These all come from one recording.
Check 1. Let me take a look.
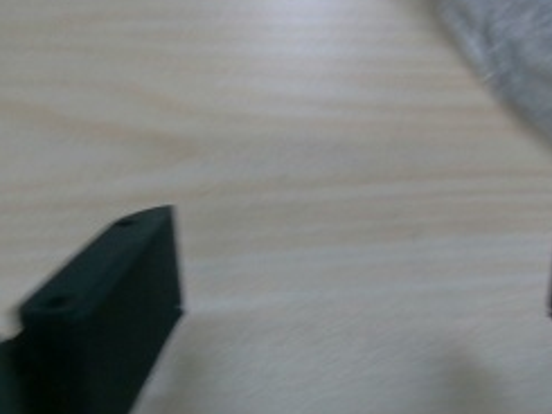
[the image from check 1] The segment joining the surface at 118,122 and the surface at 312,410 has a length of 4 inches.
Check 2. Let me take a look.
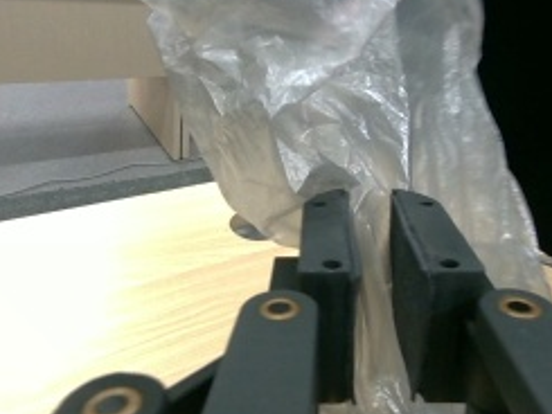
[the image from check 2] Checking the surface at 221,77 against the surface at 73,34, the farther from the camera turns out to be the surface at 73,34.
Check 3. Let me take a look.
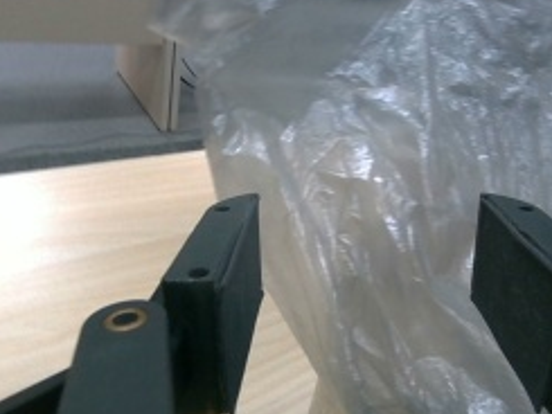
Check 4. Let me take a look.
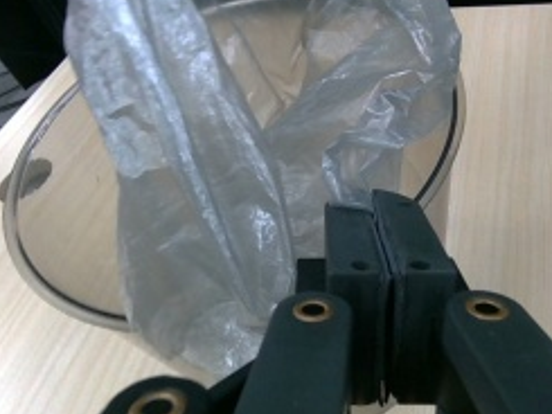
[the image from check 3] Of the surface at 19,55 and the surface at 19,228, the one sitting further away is the surface at 19,55.
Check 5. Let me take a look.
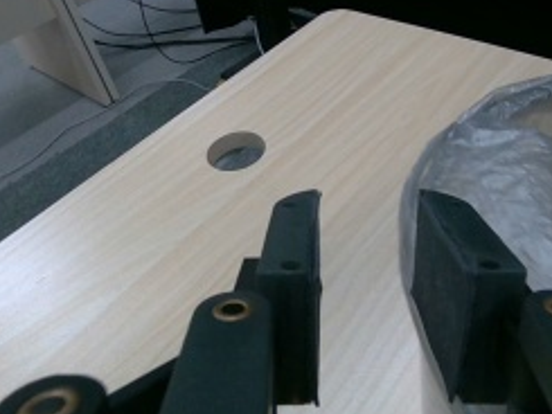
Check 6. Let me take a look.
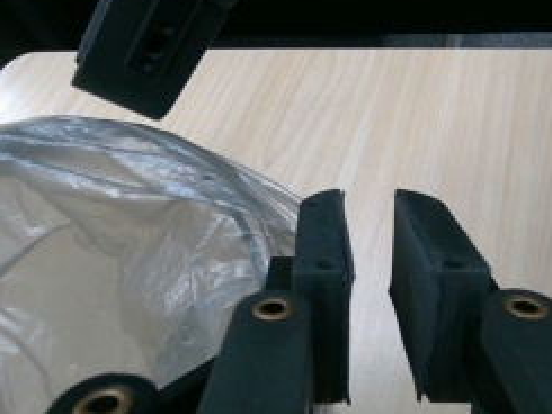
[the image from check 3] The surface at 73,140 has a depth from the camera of 66 inches.
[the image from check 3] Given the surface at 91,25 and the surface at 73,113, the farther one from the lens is the surface at 73,113.
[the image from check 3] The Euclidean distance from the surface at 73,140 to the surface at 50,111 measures 8 inches.
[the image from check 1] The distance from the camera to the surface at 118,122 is 6 inches.
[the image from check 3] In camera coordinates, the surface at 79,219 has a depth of 16 inches.
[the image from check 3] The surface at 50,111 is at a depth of 71 inches.
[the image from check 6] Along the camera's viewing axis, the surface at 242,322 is 3 inches out.
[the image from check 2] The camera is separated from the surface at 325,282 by 3 inches.
